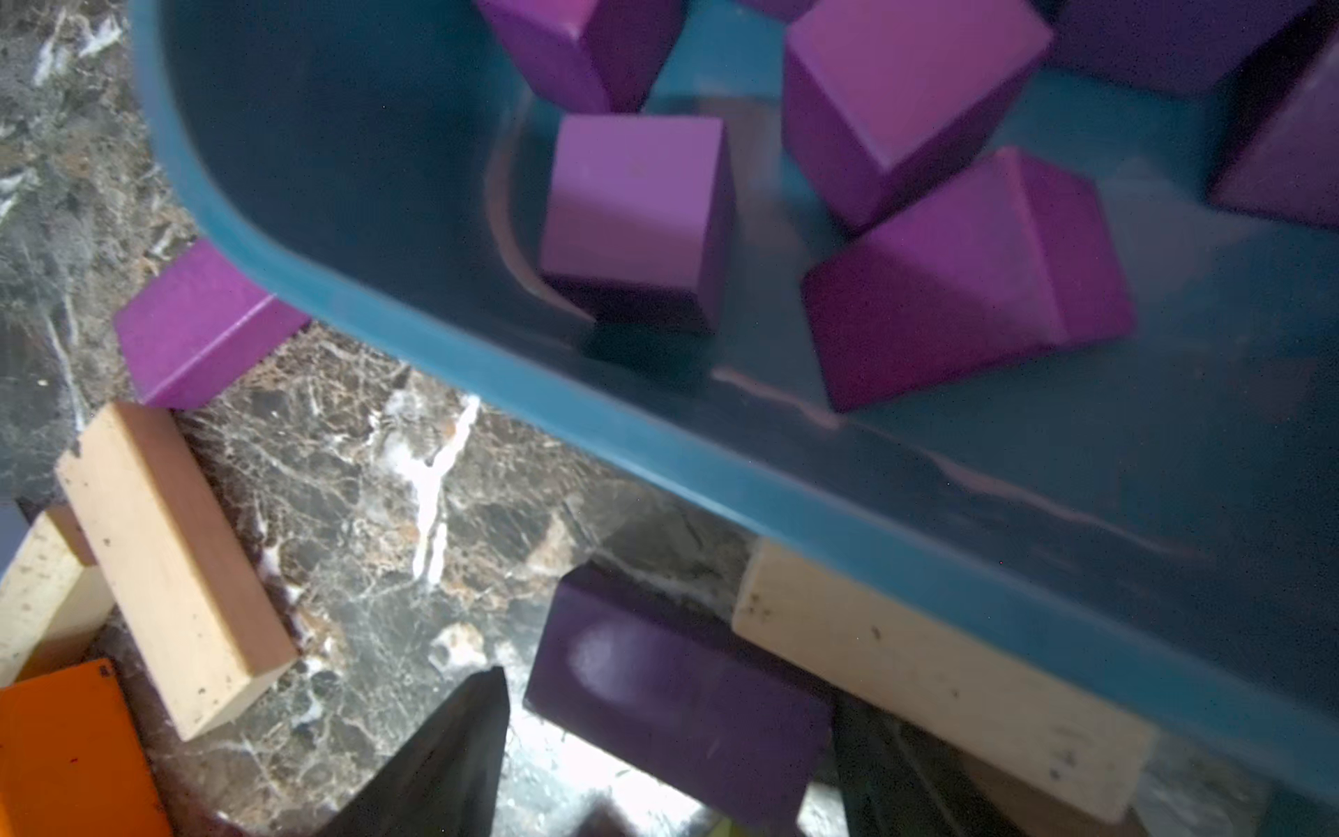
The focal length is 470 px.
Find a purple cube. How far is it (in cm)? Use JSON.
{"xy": [983, 280], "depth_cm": 7.3}
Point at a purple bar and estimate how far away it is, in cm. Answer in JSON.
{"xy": [634, 251], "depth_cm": 8.3}
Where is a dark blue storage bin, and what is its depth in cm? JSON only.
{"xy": [1095, 503], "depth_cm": 9.1}
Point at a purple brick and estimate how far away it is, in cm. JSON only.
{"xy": [202, 323], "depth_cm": 12.9}
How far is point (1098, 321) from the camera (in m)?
0.075
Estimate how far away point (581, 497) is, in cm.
11.8
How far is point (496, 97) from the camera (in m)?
0.118
